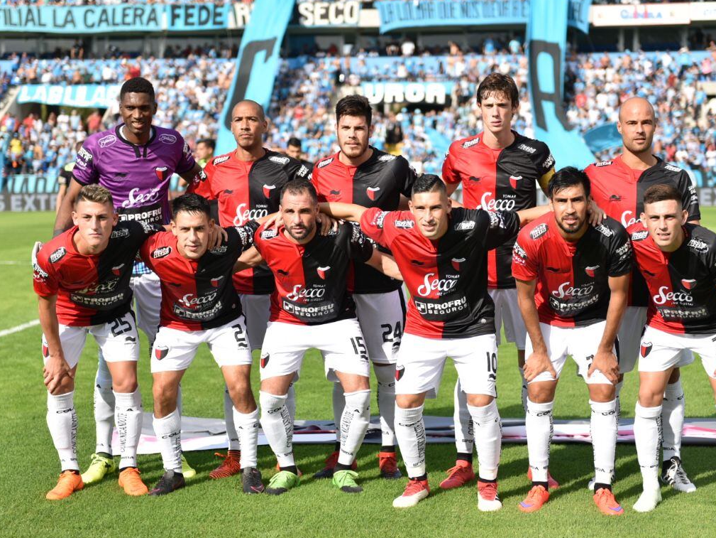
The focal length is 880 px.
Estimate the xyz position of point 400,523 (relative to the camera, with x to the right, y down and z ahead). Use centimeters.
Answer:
(26, 155, 538)

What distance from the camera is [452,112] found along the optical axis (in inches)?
1602

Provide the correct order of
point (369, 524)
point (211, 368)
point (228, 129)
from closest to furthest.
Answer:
point (369, 524), point (211, 368), point (228, 129)

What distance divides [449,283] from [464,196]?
3.99 feet

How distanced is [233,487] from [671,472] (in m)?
3.02

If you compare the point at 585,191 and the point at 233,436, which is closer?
the point at 585,191

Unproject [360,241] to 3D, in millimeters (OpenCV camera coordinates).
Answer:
(21, -190, 6194)

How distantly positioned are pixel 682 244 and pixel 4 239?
21620 millimetres

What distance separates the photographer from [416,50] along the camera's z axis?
4573 centimetres

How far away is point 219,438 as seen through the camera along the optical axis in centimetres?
716

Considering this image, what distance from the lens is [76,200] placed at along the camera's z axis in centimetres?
614

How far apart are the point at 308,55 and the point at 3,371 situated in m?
37.7

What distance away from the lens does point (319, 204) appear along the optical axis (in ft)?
20.8

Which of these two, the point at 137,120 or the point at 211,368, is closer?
the point at 137,120

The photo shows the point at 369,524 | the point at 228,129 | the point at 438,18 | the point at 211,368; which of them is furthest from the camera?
the point at 438,18

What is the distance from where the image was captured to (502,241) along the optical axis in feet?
19.3

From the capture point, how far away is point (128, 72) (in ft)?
143

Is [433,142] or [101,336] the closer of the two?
[101,336]

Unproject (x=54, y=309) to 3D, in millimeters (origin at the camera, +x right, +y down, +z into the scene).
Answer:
(-2071, 276, 6088)

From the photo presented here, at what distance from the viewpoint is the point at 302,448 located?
7.10 m

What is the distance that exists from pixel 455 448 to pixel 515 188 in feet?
7.02

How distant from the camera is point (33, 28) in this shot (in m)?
46.5

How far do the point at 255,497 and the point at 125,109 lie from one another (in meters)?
2.99
